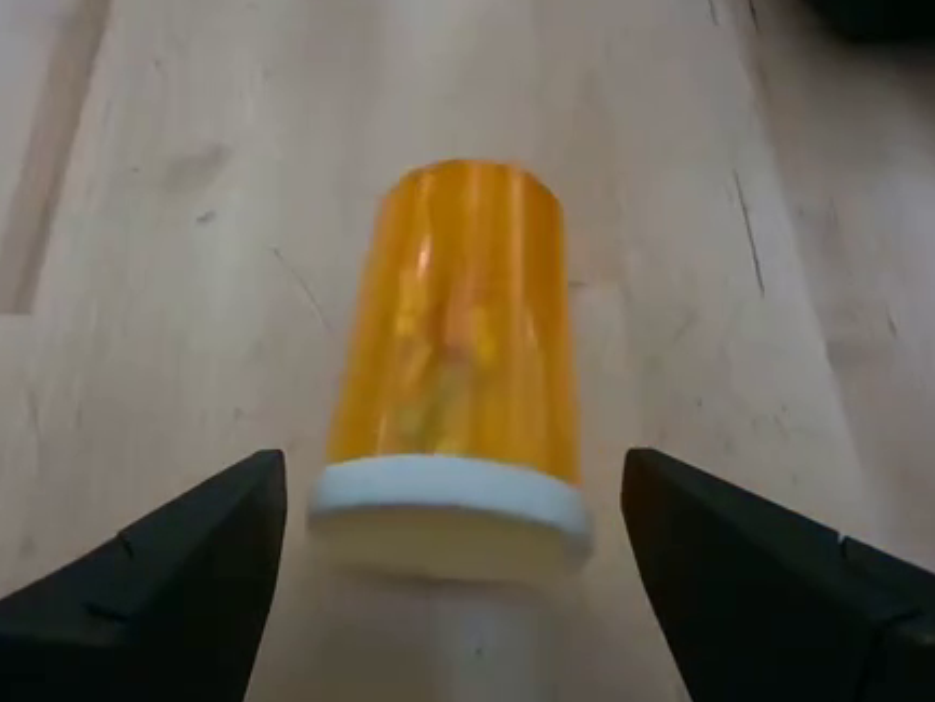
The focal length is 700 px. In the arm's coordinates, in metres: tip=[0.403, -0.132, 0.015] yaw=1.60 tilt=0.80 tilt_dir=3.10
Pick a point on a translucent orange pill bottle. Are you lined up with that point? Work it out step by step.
Translucent orange pill bottle: pixel (445, 495)
Going straight down, the gripper lands at: (461, 474)
Offset right in the picture ≈ -0.005 m
Offset up in the picture ≈ -0.008 m
Picture right, in the arm's axes = (cos(yaw), sin(yaw)) = (cos(1.60), sin(1.60)) = (-0.029, 1.000)
Picture up, in the arm's axes = (-sin(yaw), cos(yaw)) = (-1.000, -0.029)
Move = offset right × picture right + offset up × picture up = -0.005 × (-0.029, 1.000) + (-0.008) × (-1.000, -0.029) = (0.008, -0.005) m
New position = tip + move = (0.403, -0.132) + (0.008, -0.005) = (0.411, -0.137) m
Length of the move = √(0.008² + (-0.005)²) = 0.009 m
Lined up (within 0.02 m)? 0.009 < 0.02, so yes
